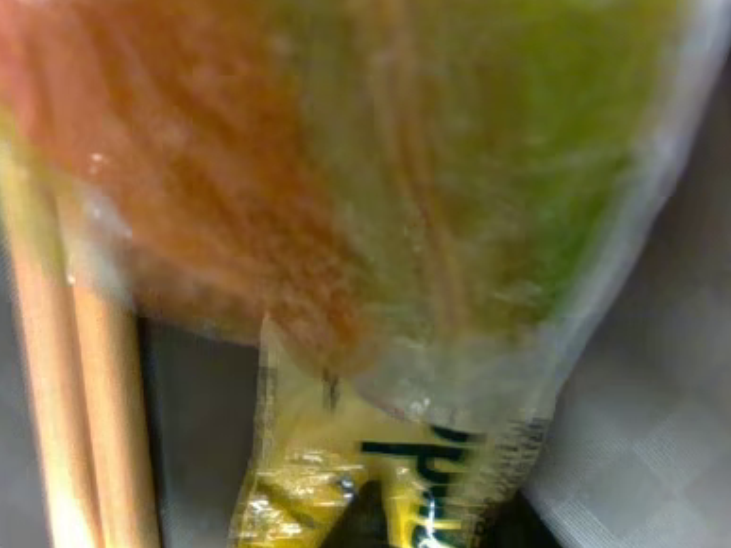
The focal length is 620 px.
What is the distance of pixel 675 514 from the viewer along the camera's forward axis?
9.3cm

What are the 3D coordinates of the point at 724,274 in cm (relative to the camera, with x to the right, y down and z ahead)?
(5.3, 0.0, 8.6)

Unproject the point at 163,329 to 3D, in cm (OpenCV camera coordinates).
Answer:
(-2.8, 0.8, 9.0)

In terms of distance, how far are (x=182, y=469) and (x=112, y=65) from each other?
58 millimetres

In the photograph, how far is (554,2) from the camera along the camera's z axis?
71 millimetres

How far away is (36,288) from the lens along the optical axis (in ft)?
0.290

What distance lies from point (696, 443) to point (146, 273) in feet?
0.281

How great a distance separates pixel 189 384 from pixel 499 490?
0.047 metres

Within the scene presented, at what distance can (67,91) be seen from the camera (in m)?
0.079

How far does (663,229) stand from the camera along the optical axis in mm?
85

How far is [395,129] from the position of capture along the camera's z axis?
0.075 m

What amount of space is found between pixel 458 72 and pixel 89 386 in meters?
0.066

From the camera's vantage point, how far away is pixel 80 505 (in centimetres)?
9.5

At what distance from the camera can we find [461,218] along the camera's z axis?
0.255 feet

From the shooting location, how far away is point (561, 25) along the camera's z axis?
7.2 centimetres

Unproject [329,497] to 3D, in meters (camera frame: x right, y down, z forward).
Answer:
(-0.005, 0.032, 0.087)

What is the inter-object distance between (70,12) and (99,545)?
7.5 cm
